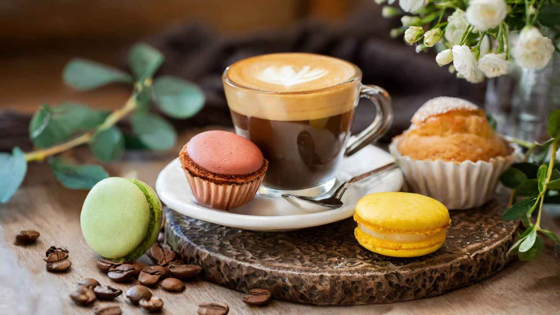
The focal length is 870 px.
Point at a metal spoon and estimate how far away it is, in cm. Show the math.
Position in the image: (334, 197)
Opposite edges: (298, 207), (396, 166)
Apparent size = √((396 − 298)² + (207 − 166)²) = 106 px
True size ≈ 5.3 cm
Depth = focal length × true size / apparent size = 870 × 5.3 / 106 = 43.5 cm
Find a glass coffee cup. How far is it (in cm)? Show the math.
Position in the image: (301, 116)
Opposite edges: (224, 74), (360, 148)
Apparent size = √((360 − 224)² + (148 − 74)²) = 155 px
True size ≈ 8.1 cm
Depth = focal length × true size / apparent size = 870 × 8.1 / 155 = 45.5 cm
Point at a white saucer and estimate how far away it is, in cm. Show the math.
Position in the image: (280, 207)
Opposite edges: (167, 206), (402, 182)
Apparent size = √((402 − 167)² + (206 − 182)²) = 236 px
True size ≈ 12.0 cm
Depth = focal length × true size / apparent size = 870 × 12.0 / 236 = 44.2 cm
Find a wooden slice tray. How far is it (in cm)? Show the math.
Position in the image: (342, 259)
Opposite edges: (168, 243), (507, 259)
Apparent size = √((507 − 168)² + (259 − 243)²) = 339 px
True size ≈ 16.0 cm
Depth = focal length × true size / apparent size = 870 × 16.0 / 339 = 41.1 cm
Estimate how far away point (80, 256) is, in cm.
43.3
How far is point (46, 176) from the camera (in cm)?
53.8
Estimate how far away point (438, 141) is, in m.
0.466
